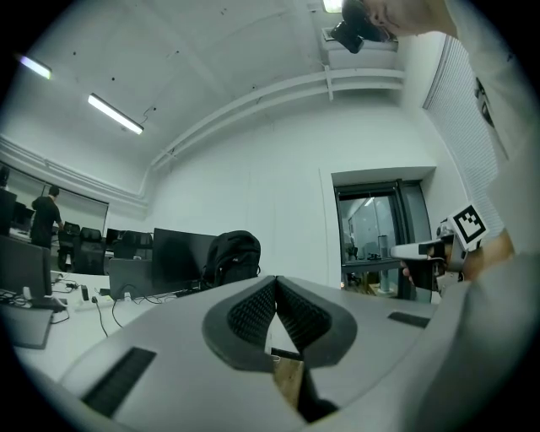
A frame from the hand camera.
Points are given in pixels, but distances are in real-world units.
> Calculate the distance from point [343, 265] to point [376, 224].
1.9 ft
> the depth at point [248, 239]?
2.2 ft
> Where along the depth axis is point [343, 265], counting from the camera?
3.6 ft
